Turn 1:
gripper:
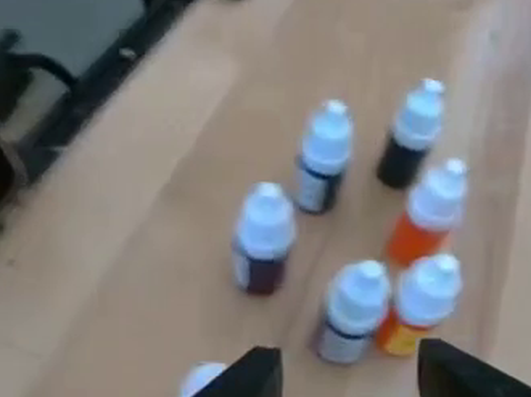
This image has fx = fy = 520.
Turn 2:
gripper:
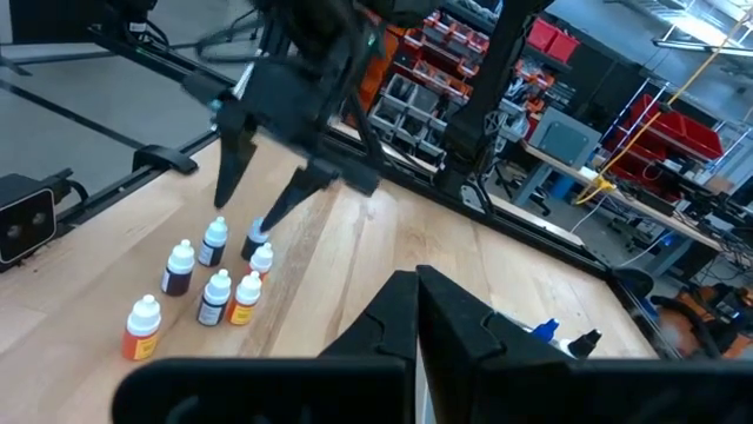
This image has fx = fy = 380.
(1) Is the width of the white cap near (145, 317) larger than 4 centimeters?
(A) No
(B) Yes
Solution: (A)
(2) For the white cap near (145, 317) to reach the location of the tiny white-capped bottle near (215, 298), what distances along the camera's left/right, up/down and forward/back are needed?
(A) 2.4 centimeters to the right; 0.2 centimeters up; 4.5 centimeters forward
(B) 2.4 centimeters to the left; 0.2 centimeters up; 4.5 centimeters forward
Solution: (A)
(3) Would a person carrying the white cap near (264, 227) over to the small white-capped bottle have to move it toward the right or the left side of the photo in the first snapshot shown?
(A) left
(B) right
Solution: (B)
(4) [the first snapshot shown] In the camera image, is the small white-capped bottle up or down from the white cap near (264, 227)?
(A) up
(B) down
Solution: (A)
